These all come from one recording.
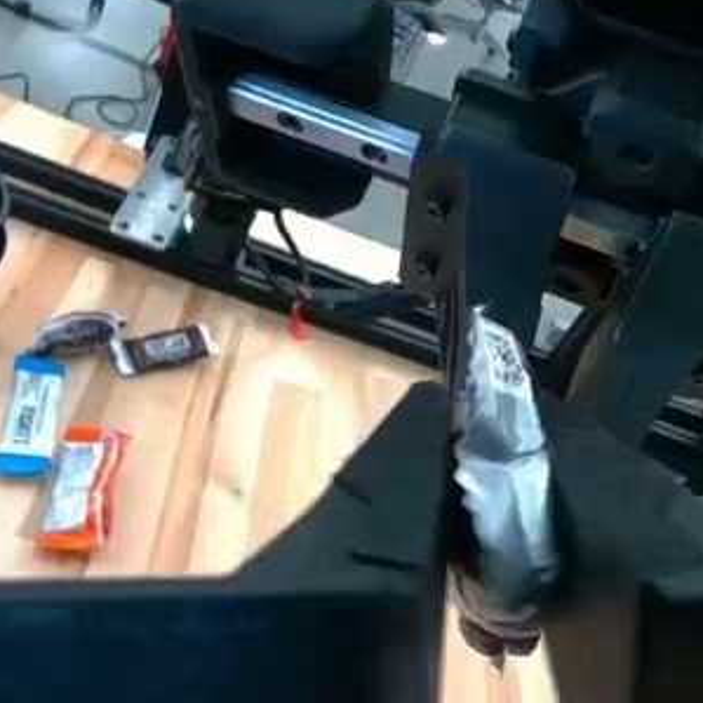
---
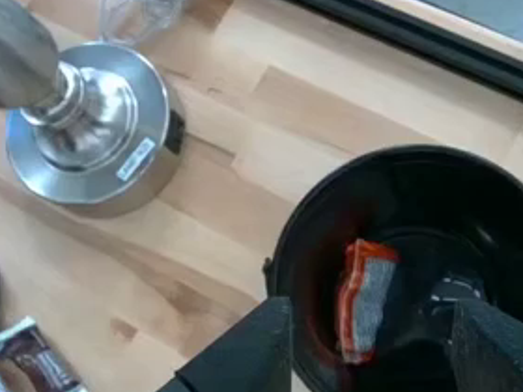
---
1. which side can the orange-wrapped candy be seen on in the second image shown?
right
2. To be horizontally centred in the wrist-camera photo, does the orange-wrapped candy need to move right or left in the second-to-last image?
right
